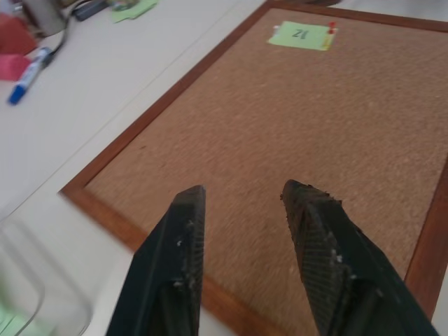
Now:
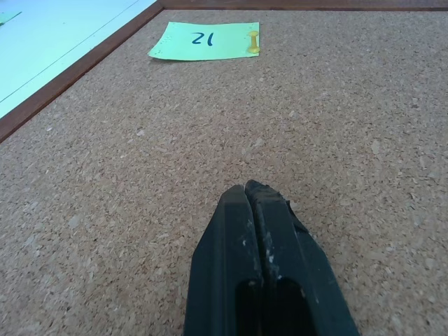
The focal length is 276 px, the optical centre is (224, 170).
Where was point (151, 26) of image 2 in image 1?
[264, 20]
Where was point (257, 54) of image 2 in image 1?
[326, 49]
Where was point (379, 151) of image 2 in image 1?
[371, 106]
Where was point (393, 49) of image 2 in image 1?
[404, 56]
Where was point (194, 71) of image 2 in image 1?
[290, 55]
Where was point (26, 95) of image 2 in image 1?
[191, 57]
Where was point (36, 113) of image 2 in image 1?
[206, 68]
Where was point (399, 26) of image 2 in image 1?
[416, 40]
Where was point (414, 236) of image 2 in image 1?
[371, 137]
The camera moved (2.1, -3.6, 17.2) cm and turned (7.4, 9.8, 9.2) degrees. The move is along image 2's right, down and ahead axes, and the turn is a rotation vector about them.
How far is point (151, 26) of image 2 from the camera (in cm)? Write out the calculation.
Match in image 1: (264, 20)
Lens distortion: small
Corrected for the turn = (264, 20) rotated by (-7.4, -9.8, -9.2) degrees = (196, 63)
Shift in x = 196 − 151 = 45 px
Pixels from centre = 196 − 224 = -28 px
Depth = (focal length × move right − pixels from centre × move ahead) / shift = (276 × 2.1 − (-28) × 17.2) / 45 = (579.6 − (-481.6)) / 45 = 1061.2 / 45 = 23.6 cm
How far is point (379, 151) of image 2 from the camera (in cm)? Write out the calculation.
Match in image 1: (371, 106)
Lens distortion: small
Corrected for the turn = (371, 106) rotated by (-7.4, -9.8, -9.2) degrees = (304, 129)
Shift in x = 304 − 379 = -75 px
Pixels from centre = 304 − 224 = 80 px
Depth = (focal length × move right − pixels from centre × move ahead) / shift = (276 × 2.1 − 80 × 17.2) / (-75) = (579.6 − 1376) / (-75) = -796.4 / (-75) = 10.6 cm
